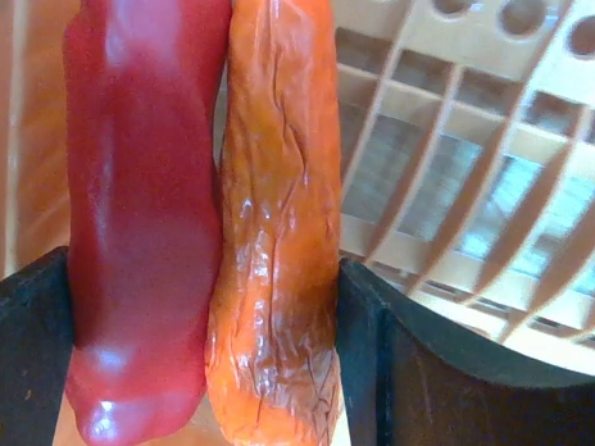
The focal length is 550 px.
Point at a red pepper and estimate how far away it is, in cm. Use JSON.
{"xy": [144, 39], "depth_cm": 10.6}
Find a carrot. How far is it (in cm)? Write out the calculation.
Position in the image: (272, 360)
Opposite edges: (220, 183), (340, 184)
Span in pixels = √((340 − 220)² + (184 − 183)²) = 120 px
Actual span ≈ 2.6 cm
Depth = focal length × actual span / span in pixels = 550 × 2.6 / 120 = 11.9 cm
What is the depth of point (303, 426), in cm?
13.1
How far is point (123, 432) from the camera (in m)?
0.130
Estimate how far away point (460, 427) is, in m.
0.065
